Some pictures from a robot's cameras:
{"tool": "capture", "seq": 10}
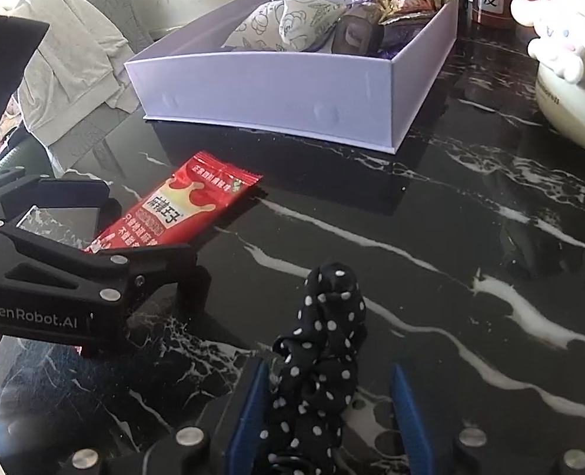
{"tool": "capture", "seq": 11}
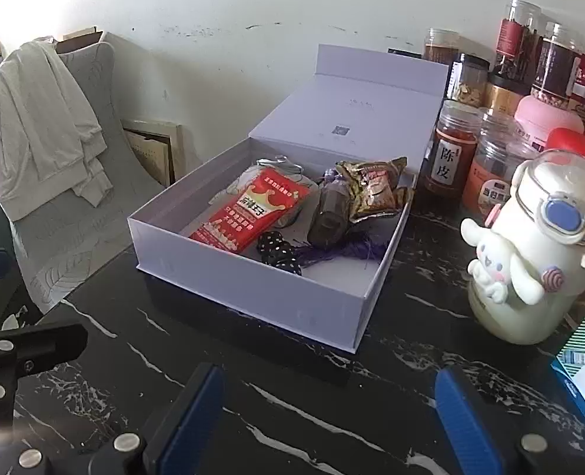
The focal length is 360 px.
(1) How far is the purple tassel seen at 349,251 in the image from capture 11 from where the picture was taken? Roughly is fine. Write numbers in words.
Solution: Fourteen inches
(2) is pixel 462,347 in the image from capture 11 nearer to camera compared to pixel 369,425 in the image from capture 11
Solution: No
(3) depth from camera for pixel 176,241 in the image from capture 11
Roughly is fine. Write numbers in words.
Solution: Eleven inches
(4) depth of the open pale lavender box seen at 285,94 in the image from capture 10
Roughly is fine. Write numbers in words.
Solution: Eight inches
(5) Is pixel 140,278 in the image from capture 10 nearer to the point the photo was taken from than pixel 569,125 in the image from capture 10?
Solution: Yes
